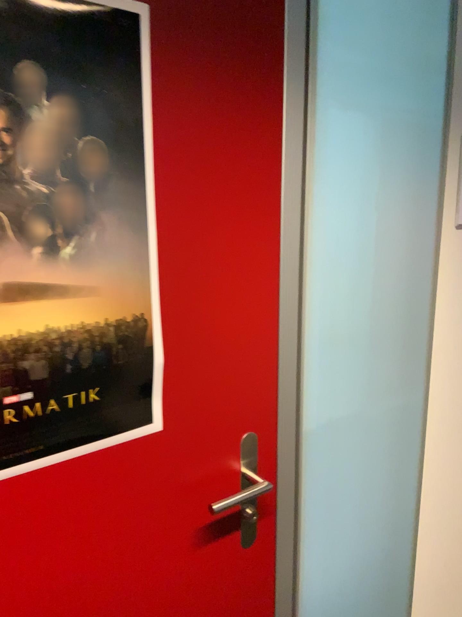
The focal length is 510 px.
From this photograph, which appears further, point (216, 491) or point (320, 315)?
point (320, 315)

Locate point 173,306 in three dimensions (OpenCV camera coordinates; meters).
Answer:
(-0.09, 0.01, 0.81)

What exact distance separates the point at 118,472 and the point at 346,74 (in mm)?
823

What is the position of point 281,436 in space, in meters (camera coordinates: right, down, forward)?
(0.10, 0.26, 1.01)

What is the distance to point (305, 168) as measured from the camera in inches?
37.3

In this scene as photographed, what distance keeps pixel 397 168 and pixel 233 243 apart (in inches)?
19.3

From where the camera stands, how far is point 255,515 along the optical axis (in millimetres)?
996

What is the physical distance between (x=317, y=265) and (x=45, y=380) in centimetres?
56

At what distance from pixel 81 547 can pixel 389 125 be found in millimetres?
986

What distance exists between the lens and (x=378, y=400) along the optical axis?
122 centimetres

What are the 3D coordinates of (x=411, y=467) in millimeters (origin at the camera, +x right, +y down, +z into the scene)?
(479, 437, 1356)

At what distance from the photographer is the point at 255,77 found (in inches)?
33.1

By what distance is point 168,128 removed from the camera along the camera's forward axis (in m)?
0.76

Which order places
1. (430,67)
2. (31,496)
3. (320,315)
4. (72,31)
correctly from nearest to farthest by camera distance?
(72,31), (31,496), (320,315), (430,67)

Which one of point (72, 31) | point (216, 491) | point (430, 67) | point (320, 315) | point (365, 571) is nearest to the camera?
point (72, 31)

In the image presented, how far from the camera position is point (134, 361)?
30.4 inches

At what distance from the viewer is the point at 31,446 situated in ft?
2.26

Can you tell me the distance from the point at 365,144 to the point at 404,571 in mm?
1146

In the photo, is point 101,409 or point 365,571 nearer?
point 101,409

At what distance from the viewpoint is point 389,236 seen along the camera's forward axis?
3.78 feet

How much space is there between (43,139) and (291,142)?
45cm

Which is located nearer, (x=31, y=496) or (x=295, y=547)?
(x=31, y=496)

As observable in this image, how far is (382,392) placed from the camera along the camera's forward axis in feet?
4.02
